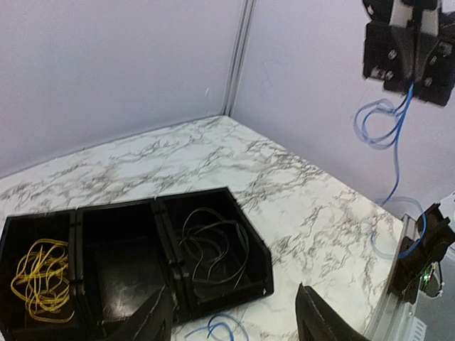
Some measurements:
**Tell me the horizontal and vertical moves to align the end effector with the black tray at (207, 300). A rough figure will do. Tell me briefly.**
0.03 metres left and 0.16 metres down.

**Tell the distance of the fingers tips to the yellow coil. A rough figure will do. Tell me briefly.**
Close to 0.33 metres.

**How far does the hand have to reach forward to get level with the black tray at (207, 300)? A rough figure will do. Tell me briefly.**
0.11 metres forward.

